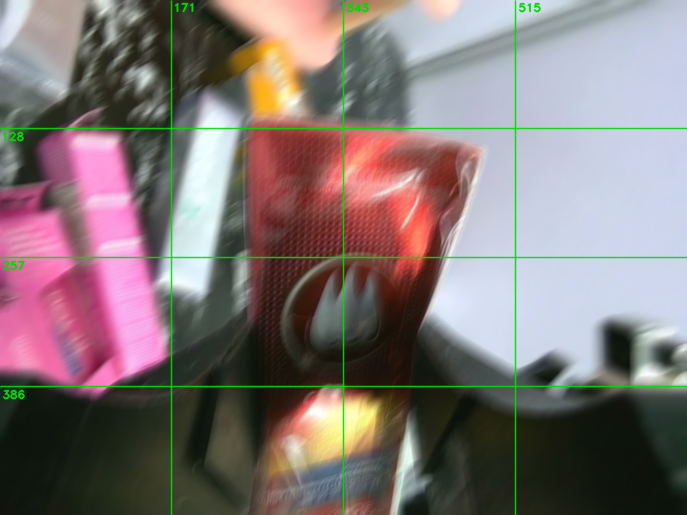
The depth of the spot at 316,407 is 12.2 centimeters.
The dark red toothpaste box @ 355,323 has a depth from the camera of 11.3 centimeters.
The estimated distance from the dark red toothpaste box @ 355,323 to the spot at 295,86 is 39.8 centimeters.
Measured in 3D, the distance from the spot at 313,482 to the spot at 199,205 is 25.1 centimeters.
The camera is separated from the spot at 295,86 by 44.9 centimeters.
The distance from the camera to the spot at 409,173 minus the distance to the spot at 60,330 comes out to -14.9 centimeters.
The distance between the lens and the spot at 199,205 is 32.9 centimeters.
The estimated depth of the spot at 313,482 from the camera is 13.1 centimeters.
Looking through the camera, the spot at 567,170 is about 73.3 centimeters away.
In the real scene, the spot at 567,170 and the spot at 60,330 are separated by 77.0 centimeters, point to point.
